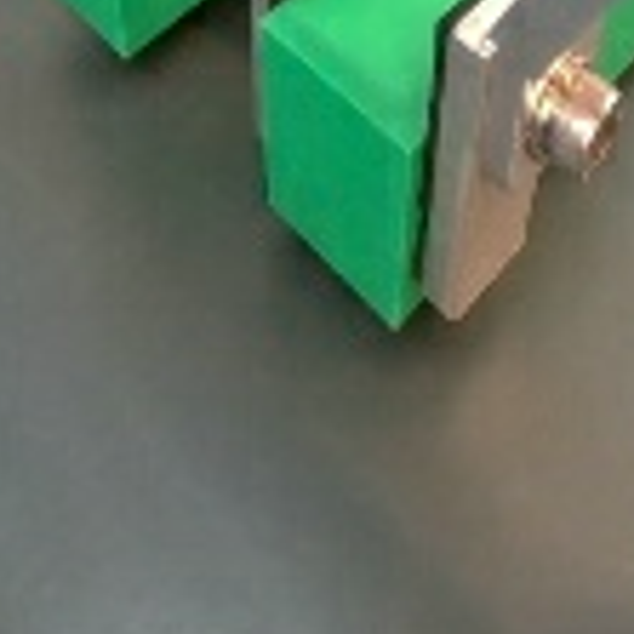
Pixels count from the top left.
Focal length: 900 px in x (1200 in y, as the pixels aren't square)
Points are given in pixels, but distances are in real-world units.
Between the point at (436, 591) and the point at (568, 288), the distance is 50 millimetres.
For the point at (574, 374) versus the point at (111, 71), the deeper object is the point at (111, 71).
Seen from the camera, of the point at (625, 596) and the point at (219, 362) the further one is the point at (219, 362).
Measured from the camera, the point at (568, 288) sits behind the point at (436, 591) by 27 millimetres.
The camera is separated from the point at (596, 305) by 154 millimetres.
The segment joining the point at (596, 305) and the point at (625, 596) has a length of 41 millimetres.
